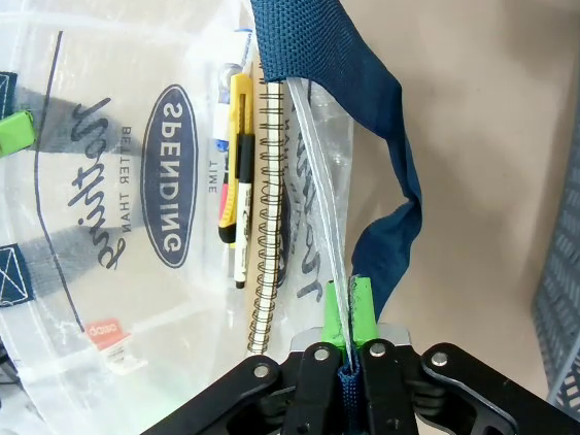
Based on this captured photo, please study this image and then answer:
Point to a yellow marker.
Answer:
(236, 147)

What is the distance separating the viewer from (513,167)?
271 millimetres

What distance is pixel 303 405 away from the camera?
83 millimetres

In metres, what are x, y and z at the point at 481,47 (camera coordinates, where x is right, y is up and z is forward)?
(0.162, 0.144, 0.266)

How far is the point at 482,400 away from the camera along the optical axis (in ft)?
0.26

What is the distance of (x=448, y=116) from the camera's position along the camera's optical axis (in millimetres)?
284

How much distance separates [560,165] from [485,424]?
0.27 metres

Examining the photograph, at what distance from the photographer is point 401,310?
315mm

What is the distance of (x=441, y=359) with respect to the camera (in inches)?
3.79

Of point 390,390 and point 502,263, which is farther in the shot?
point 502,263

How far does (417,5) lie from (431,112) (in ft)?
0.32

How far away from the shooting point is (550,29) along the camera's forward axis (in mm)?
241

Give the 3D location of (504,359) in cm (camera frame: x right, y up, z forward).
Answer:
(19.7, -13.0, 28.8)

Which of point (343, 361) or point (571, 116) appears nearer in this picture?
point (343, 361)

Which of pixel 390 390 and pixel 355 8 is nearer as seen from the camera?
pixel 390 390

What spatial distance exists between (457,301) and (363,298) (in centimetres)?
21.5

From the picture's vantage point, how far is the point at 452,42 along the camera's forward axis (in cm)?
27.4

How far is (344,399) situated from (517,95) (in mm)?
287
